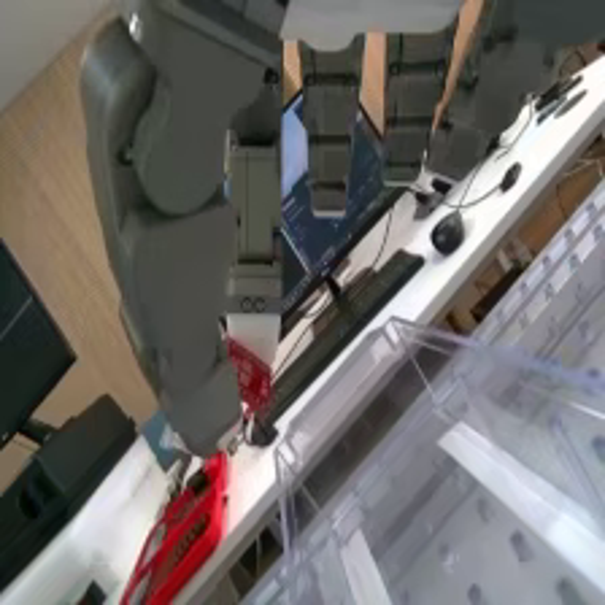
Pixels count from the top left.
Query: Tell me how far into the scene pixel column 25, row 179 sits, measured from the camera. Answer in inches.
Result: Approximately 94.6 in.
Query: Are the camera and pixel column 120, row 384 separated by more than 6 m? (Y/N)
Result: N.
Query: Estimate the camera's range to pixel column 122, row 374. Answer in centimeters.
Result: Around 254.4 cm.
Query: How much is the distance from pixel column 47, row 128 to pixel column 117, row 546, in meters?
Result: That's roughly 2.397 m.
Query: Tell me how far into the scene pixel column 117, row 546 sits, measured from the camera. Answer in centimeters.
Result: The depth is 83.5 cm.
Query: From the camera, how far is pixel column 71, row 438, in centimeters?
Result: 91.9 cm.
